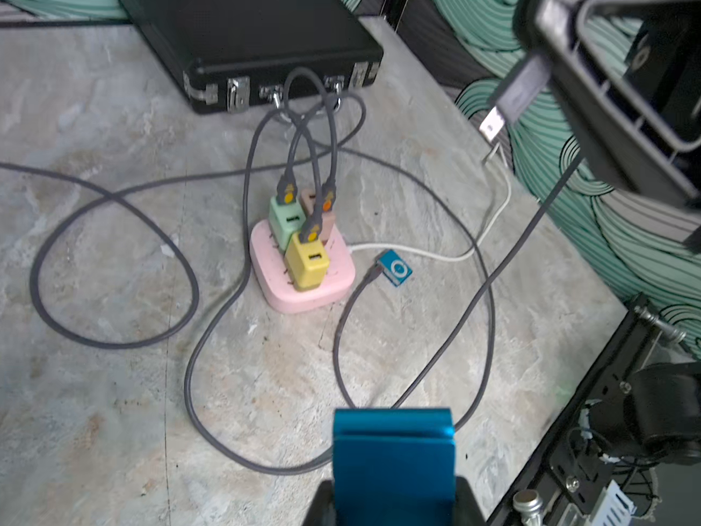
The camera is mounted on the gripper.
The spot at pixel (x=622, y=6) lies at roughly 9.9 cm from the camera.
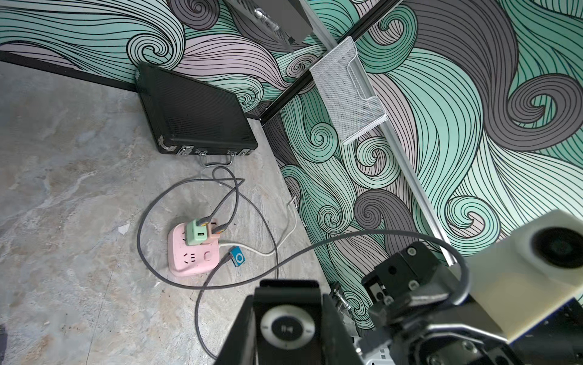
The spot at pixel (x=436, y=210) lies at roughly 62.9 cm from the camera.
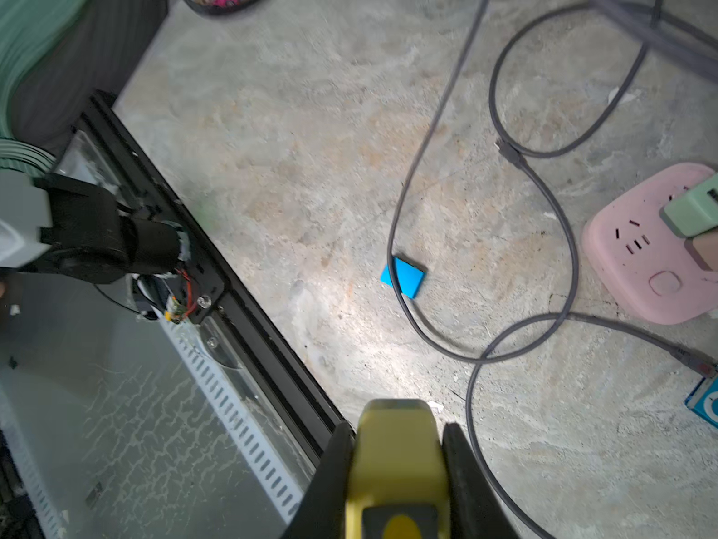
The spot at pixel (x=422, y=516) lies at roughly 6.7 cm from the camera.
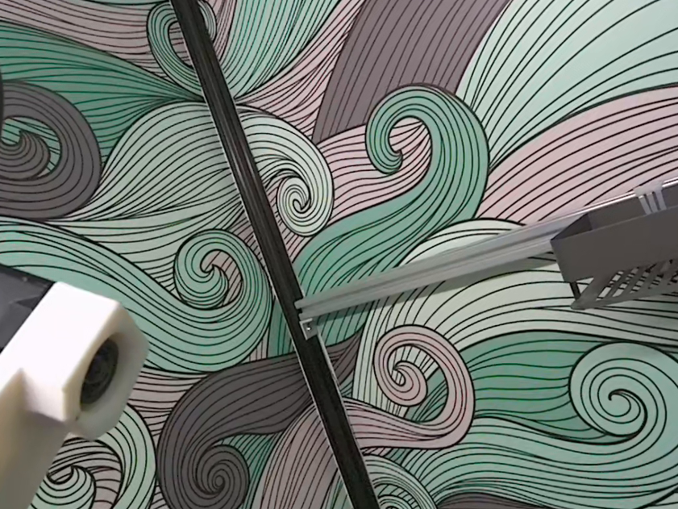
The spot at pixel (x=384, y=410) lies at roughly 82.9 cm from the camera.
